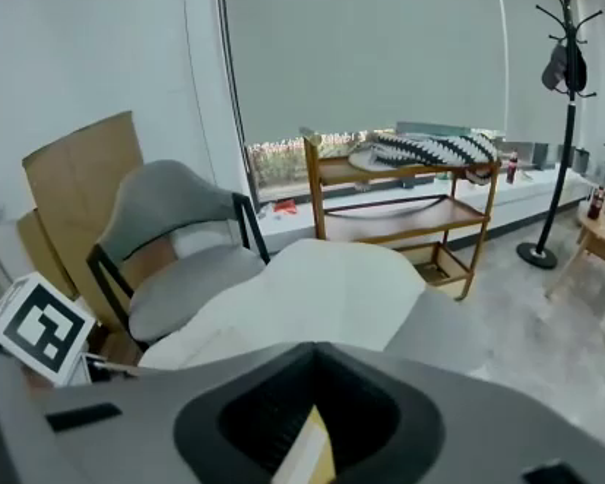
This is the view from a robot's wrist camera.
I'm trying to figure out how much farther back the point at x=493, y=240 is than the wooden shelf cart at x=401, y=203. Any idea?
The distance from the camera to the point at x=493, y=240 minus the distance to the wooden shelf cart at x=401, y=203 comes out to 378 mm.
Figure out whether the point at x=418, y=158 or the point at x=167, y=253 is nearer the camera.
Between the point at x=167, y=253 and the point at x=418, y=158, the one that comes first in depth is the point at x=418, y=158.
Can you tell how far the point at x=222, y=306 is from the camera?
From the viewpoint of this photo, the point at x=222, y=306 is 529 mm away.
